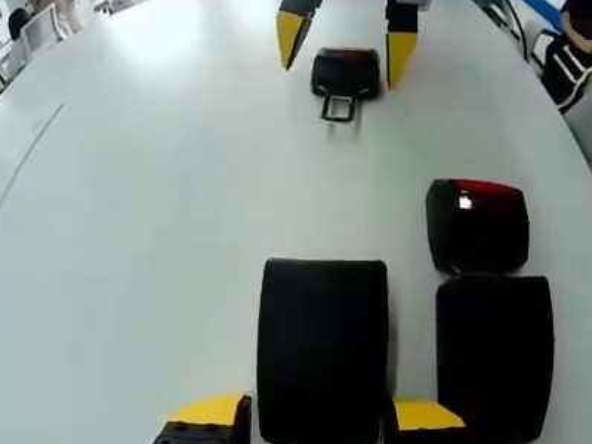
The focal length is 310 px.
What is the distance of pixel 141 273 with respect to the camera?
0.16m

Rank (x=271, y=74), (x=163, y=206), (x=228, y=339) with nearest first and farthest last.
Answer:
(x=228, y=339), (x=163, y=206), (x=271, y=74)

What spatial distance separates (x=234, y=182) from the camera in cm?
18.3

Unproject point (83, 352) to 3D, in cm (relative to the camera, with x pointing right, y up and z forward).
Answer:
(-12.2, -7.1, 13.6)

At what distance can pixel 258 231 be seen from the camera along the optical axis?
164 millimetres

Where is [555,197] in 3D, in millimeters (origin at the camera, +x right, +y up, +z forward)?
(171, 20, 155)

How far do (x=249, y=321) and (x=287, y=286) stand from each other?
39mm

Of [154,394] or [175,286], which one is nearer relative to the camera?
[154,394]

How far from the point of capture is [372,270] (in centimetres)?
11.3

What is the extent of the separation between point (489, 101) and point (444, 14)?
8.21 inches

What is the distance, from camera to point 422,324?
0.422 ft

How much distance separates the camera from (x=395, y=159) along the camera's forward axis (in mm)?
180

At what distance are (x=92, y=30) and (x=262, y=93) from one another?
604mm

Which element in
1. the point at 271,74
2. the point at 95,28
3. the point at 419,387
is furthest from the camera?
the point at 95,28

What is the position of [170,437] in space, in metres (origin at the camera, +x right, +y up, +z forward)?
(-0.036, -0.058, 0.066)

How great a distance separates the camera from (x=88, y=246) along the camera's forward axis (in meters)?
0.17

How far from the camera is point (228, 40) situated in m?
0.30

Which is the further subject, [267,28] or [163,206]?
[267,28]

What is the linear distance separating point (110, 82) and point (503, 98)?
0.41m

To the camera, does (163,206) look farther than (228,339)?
Yes

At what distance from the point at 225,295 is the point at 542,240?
180mm

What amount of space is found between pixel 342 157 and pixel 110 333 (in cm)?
16.8

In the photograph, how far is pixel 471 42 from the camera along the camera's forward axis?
0.26 m
